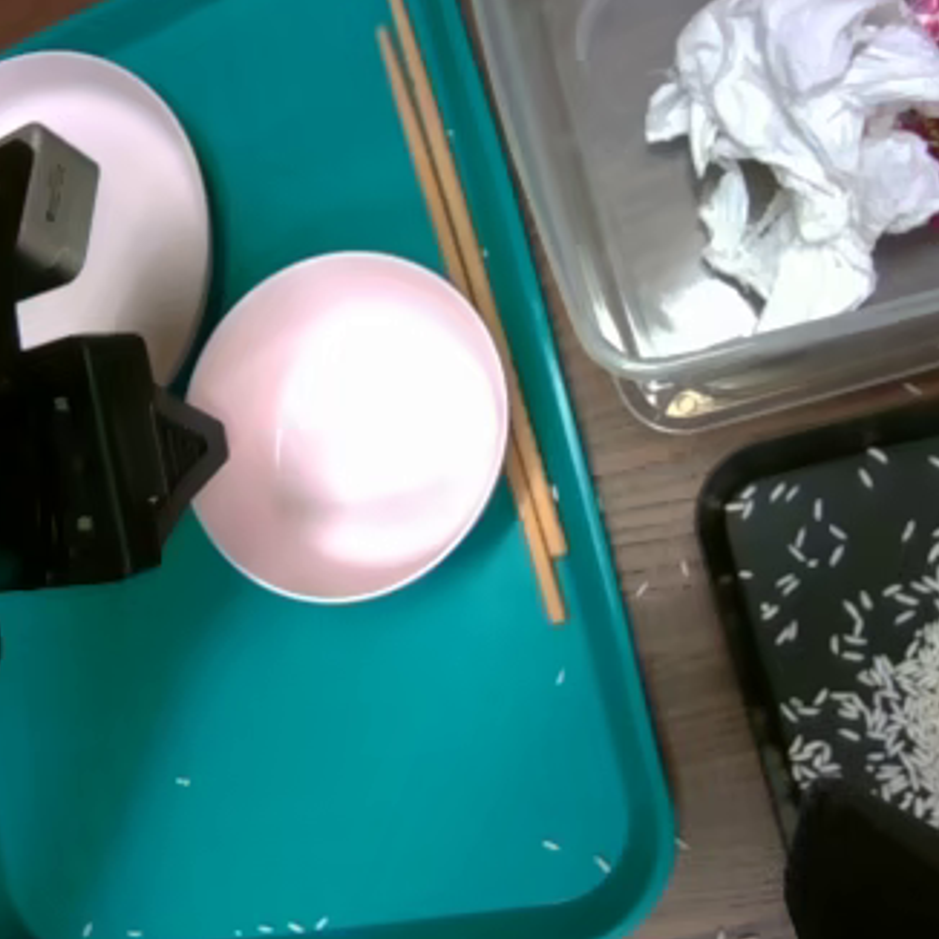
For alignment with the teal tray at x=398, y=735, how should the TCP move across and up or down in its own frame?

Right 0.022 m, down 0.164 m.

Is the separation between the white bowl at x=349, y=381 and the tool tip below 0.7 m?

Yes.

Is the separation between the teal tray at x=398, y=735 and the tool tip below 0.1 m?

No.

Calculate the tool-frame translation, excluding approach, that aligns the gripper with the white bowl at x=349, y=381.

Right 0.003 m, down 0.044 m.

